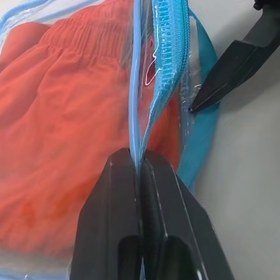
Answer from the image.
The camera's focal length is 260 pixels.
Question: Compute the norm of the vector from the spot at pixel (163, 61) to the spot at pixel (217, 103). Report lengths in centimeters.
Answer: 9.7

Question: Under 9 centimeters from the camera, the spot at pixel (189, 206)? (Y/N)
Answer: Y

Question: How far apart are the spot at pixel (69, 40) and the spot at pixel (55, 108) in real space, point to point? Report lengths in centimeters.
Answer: 5.0

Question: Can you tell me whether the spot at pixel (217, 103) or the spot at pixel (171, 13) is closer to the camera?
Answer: spot at pixel (171, 13)

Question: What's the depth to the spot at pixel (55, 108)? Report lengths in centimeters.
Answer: 14.8

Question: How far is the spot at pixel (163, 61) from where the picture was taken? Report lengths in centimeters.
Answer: 9.6

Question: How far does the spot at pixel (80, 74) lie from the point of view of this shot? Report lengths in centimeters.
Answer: 15.5

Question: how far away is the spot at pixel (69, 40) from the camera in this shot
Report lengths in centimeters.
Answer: 16.6

